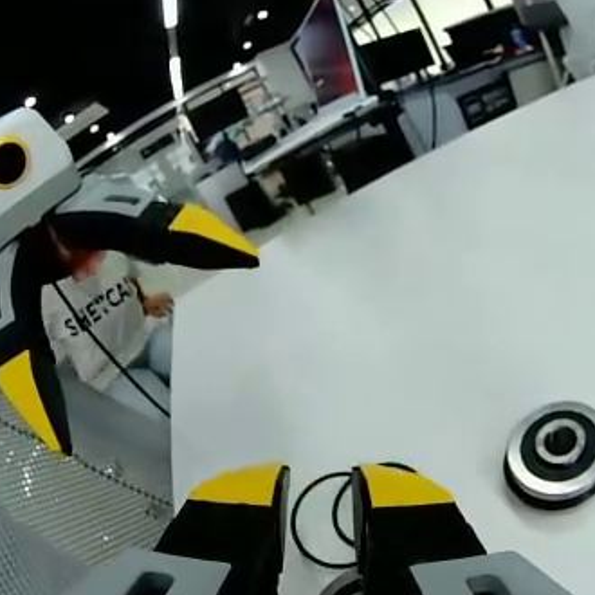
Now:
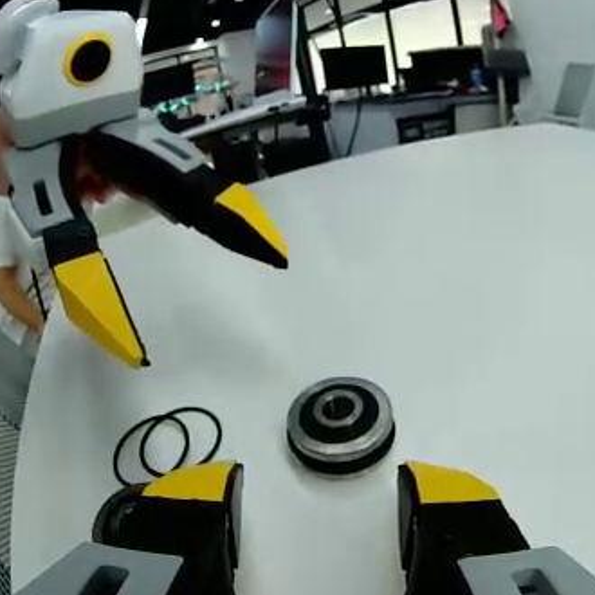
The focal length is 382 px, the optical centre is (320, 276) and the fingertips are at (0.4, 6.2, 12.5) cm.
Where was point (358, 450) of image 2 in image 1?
[579, 487]
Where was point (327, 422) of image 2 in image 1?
[549, 458]
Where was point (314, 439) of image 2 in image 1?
[535, 475]
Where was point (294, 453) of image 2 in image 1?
[512, 490]
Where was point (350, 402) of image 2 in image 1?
[573, 435]
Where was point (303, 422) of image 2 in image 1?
[525, 457]
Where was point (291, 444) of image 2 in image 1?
[509, 480]
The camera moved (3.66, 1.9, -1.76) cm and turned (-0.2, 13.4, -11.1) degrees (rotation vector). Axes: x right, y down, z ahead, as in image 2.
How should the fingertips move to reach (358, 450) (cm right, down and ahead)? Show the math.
In image 1: (579, 487)
Lens distortion: too large to triangulate
Depth ~ 12.5 cm
Right of the camera ~ 1.3 cm
Down from the camera ~ 6.1 cm
Offset = (right, down, depth) - fingertips = (1.3, 6.1, 12.5) - (0.4, 6.2, 12.5) = (0.9, -0.1, 0.0) cm
Between the fingers? yes
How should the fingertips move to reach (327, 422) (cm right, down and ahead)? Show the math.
In image 1: (549, 458)
Lens distortion: too large to triangulate
Depth ~ 13.5 cm
Right of the camera ~ 0.3 cm
Down from the camera ~ 5.4 cm
Offset = (right, down, depth) - fingertips = (0.3, 5.4, 13.5) - (0.4, 6.2, 12.5) = (-0.1, -0.8, 1.0) cm
Between the fingers? maybe
